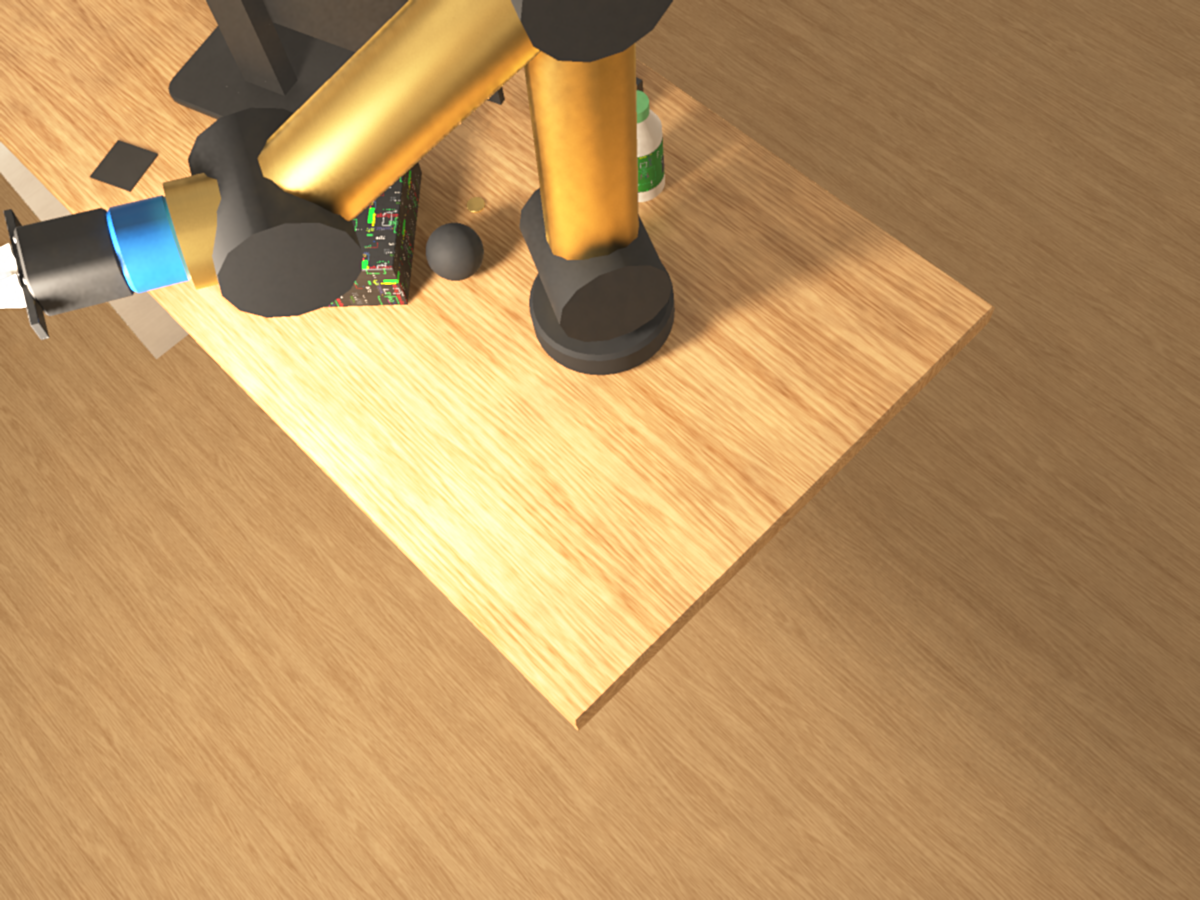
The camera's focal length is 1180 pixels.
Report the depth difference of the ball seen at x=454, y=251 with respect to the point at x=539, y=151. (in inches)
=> Depth difference is 8.8 inches.
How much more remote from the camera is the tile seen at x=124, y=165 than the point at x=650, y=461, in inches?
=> Close to 8.2 inches.
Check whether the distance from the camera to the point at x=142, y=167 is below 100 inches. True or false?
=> true
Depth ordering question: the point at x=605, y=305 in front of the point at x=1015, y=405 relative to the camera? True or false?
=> true
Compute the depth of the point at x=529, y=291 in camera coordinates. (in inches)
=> The point at x=529, y=291 sits about 45.8 inches away.
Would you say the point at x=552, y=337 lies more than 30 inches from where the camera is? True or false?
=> true
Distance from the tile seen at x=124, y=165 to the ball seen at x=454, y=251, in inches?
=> I'd say 16.6 inches.
